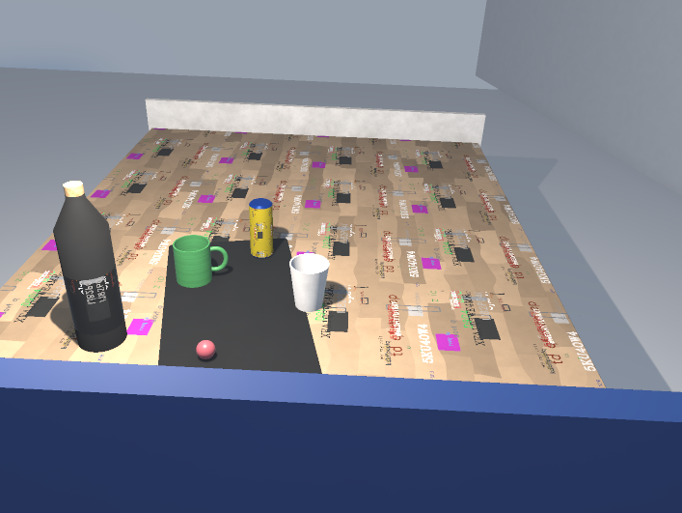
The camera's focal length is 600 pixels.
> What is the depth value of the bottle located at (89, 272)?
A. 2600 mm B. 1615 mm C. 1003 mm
C
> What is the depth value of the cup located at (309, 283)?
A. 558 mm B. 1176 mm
B
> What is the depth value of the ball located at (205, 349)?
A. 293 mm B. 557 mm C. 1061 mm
C
